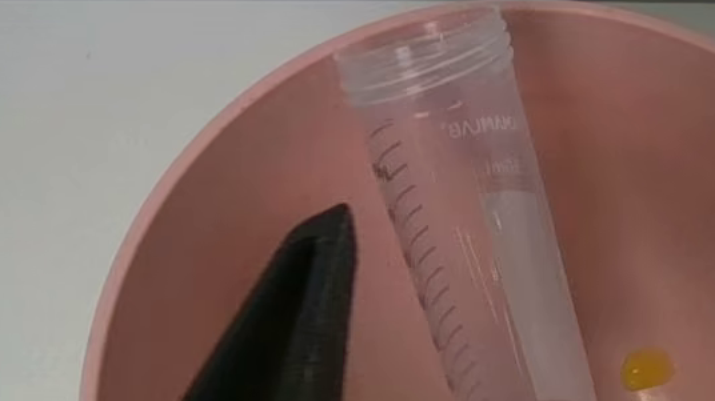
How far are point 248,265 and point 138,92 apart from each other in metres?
0.099

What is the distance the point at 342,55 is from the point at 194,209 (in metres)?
0.040

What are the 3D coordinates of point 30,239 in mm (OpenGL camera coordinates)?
(-83, -11, -237)

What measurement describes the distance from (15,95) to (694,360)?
0.644 feet

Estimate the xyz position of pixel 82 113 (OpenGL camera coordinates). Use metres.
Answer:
(-0.075, 0.023, -0.253)

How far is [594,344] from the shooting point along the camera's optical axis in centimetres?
20.3

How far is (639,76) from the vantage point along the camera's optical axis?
17.4cm

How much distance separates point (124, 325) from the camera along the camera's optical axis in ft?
0.477

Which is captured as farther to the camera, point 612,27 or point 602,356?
point 602,356

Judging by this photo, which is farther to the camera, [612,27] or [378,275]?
[378,275]

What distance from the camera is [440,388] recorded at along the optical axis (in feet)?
0.665

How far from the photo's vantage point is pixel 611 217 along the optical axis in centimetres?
19.9

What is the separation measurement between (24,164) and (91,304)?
46mm

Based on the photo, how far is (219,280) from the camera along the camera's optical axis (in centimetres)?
16.9

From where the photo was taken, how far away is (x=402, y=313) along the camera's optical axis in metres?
0.203

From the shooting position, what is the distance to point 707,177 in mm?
179
